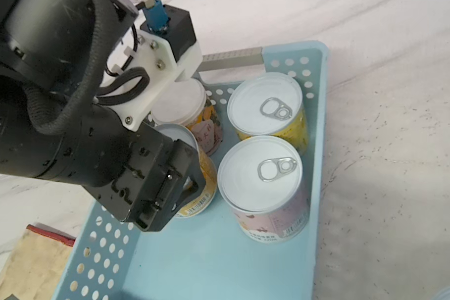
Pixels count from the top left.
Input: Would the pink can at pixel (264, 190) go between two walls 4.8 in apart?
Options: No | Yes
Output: Yes
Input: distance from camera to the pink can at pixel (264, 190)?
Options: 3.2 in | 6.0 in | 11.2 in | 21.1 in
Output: 11.2 in
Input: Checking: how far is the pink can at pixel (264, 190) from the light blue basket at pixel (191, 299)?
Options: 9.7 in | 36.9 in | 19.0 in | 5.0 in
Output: 5.0 in
